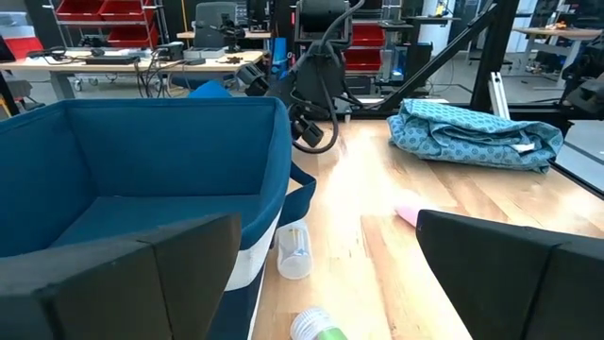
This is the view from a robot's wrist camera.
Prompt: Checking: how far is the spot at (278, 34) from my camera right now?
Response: 3.443 m

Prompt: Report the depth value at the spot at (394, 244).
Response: 0.336 m

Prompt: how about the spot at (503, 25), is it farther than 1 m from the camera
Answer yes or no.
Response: no

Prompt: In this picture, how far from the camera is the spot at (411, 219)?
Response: 0.373 m

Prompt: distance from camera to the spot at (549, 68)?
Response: 3.890 m

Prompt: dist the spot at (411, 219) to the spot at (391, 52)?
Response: 3.644 m

